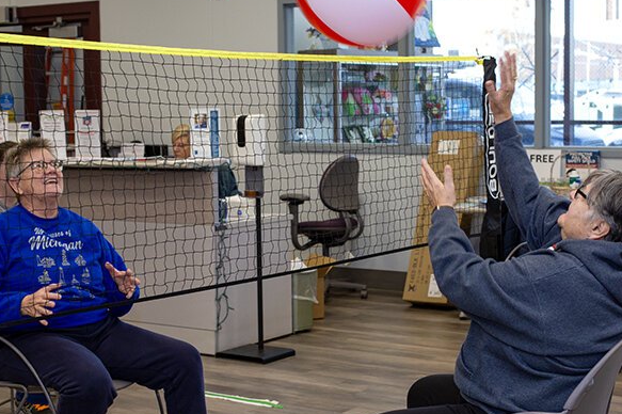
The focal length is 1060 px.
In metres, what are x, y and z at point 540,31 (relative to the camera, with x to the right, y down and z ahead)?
(1.59, -1.22, 7.34)

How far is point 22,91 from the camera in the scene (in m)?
10.1

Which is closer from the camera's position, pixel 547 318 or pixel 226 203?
pixel 547 318

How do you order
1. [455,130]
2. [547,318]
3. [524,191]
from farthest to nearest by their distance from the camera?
[455,130] > [524,191] > [547,318]

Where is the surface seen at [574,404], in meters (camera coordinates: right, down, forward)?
(0.62, 0.47, 2.49)

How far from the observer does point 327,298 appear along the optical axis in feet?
24.9

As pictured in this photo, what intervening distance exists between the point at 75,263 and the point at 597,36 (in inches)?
187

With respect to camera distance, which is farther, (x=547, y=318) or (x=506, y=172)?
(x=506, y=172)

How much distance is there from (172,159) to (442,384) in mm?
3089

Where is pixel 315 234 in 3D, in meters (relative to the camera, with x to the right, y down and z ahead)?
(0.03, 0.19, 7.30)

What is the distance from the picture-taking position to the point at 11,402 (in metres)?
4.61

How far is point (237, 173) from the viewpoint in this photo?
309 inches

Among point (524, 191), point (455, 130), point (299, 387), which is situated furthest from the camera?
point (455, 130)

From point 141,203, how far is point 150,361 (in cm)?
246

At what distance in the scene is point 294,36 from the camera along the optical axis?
8.34 m

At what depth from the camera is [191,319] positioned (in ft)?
19.4

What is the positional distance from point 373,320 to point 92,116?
230 cm

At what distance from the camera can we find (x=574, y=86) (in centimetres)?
742

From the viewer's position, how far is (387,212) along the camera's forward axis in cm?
795

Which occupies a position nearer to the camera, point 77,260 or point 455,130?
point 77,260

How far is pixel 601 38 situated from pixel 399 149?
1645 millimetres

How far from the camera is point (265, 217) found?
6.25 metres

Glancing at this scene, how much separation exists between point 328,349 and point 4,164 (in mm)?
2569
